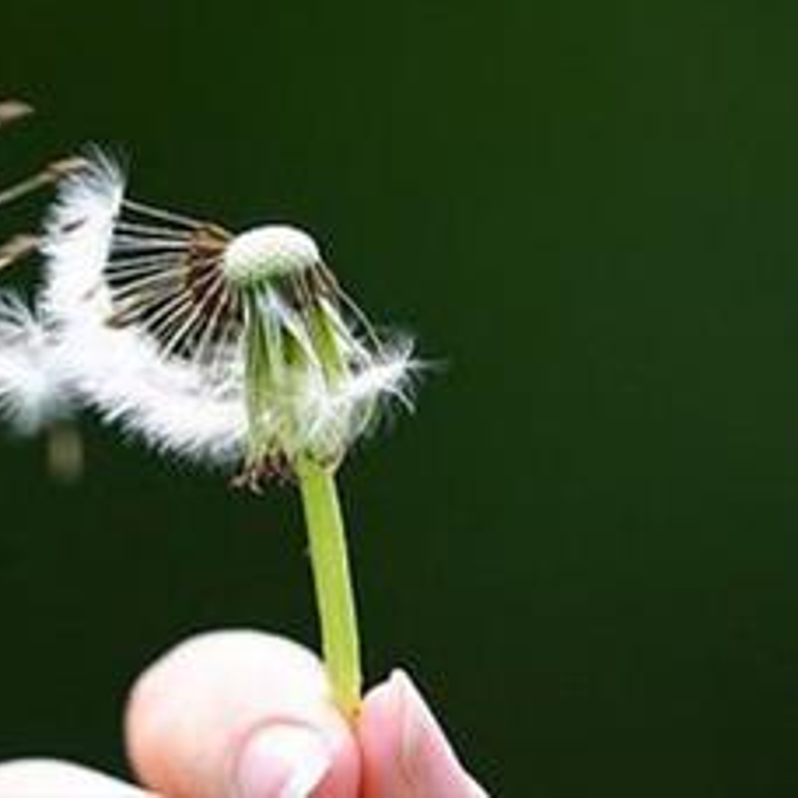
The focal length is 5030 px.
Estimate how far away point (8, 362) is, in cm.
41.3
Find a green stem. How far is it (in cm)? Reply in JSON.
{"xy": [330, 582], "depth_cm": 34.8}
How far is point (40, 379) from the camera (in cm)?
41.1
